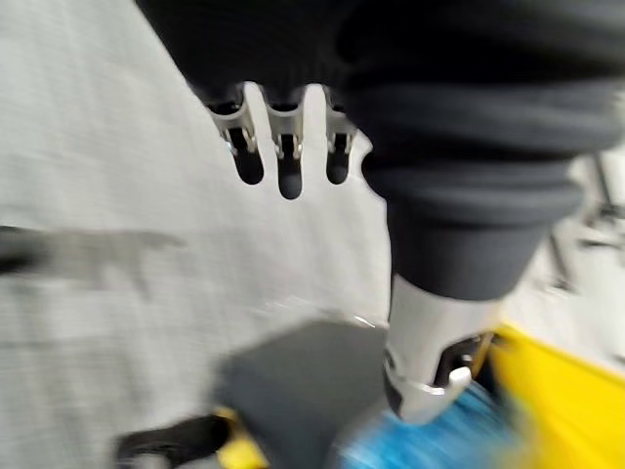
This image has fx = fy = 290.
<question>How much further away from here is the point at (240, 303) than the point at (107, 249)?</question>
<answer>0.114 metres</answer>
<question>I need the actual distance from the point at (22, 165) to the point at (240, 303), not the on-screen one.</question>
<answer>0.389 metres</answer>
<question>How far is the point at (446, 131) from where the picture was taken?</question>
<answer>0.052 metres</answer>
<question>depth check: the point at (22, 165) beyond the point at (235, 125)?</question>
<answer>Yes</answer>
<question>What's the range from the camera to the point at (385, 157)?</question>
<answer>0.064 metres</answer>
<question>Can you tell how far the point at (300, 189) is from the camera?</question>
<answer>0.196 metres</answer>
